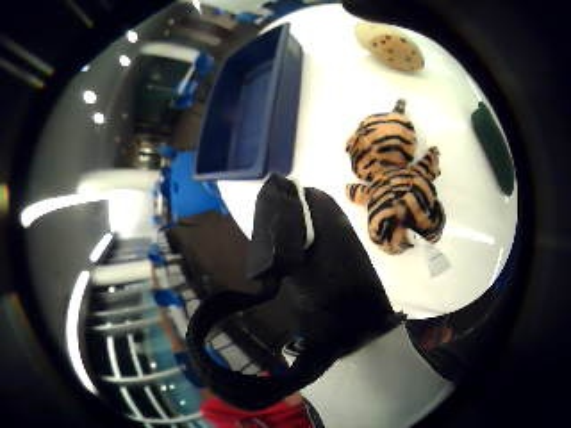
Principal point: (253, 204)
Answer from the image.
Q1. Need depth of the spot at pixel (331,145) from the camera.
A1. 195 millimeters

Q2. depth of the spot at pixel (198,204) relative to the spot at pixel (318,115), how much more
A2. 533 millimeters

Q3. Which one is deeper in the image, the spot at pixel (332,132) or the spot at pixel (243,223)?
A3. the spot at pixel (243,223)

Q4. If I drew a straight line from the spot at pixel (332,132) to the spot at pixel (198,204), how long would it be?
A4. 705 millimeters

Q5. How far away does the spot at pixel (263,148) sit from the point where this was shot?
A5. 157 millimeters

Q6. For this image, determine the depth of the spot at pixel (318,145).
A6. 210 millimeters

Q7. distance between the spot at pixel (243,223) and the spot at pixel (263,148)?
A7. 226 millimeters

